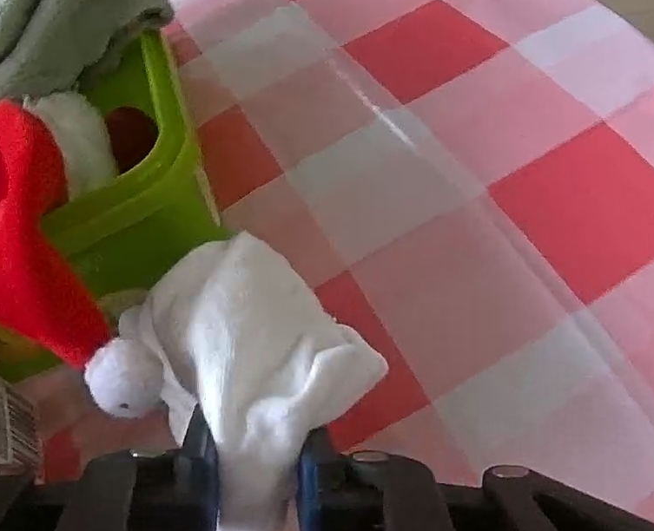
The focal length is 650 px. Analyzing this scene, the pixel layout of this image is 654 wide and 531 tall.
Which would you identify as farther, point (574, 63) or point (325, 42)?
point (325, 42)

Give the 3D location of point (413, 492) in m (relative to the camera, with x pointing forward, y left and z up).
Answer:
(0.086, -0.013, -0.032)

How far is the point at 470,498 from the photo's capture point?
8.9cm

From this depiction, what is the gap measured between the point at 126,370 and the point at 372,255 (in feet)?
0.346

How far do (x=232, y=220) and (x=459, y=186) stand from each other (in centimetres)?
8.5

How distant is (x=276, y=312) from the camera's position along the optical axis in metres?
0.130

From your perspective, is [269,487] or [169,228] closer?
[269,487]

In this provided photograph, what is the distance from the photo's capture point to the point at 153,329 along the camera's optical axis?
5.35 inches

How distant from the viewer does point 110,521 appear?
0.236ft

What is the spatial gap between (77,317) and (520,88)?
0.183m

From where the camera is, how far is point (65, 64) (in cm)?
20.1

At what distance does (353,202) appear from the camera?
0.229m

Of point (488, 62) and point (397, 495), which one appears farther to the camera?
point (488, 62)

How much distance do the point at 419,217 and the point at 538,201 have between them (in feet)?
0.134

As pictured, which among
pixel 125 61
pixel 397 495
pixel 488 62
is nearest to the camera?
pixel 397 495

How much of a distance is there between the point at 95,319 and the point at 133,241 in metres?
0.051

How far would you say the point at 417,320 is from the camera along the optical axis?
195 mm

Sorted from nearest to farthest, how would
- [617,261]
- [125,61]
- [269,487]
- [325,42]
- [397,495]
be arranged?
[397,495] < [269,487] < [617,261] < [125,61] < [325,42]

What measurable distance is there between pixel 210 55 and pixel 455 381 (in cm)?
21.1

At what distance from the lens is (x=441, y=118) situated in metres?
0.240

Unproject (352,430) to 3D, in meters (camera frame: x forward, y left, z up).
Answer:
(0.181, -0.008, -0.047)

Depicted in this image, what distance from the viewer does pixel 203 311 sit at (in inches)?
5.13

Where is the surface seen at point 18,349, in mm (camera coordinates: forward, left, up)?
(210, 109, -30)
